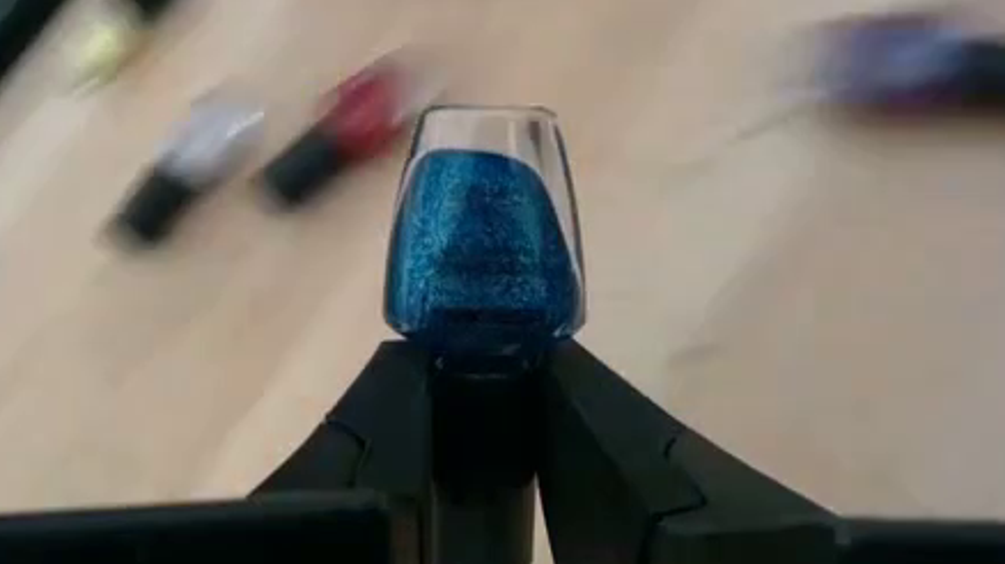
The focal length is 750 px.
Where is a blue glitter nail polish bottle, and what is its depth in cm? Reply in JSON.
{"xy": [485, 271], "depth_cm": 8.9}
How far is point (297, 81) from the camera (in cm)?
25.9
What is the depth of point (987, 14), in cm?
18.1
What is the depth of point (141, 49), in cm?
29.9
